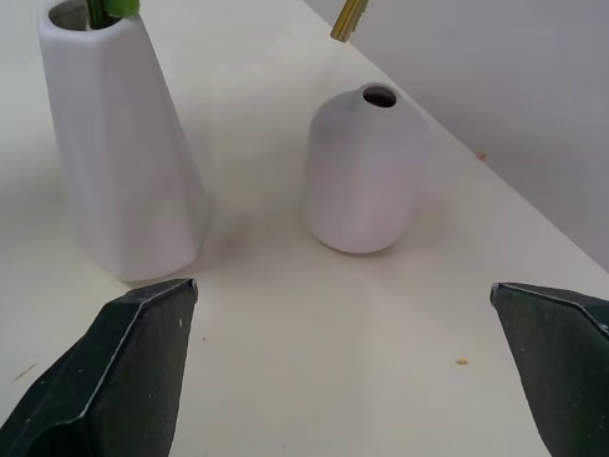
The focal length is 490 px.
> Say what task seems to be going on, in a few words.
arranging stems in vases
> Is the surface at (x=361, y=219) less than 4.6 inches away from where the picture was taken? Return a boolean.
False
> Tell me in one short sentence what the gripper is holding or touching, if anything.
The gripper isn't holding or touching anything.
> Which is nearest the camera out of the surface at (x=95, y=60) and the surface at (x=397, y=131)? Tell me briefly.
Closer: the surface at (x=95, y=60)
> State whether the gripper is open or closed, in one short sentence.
The gripper is open.
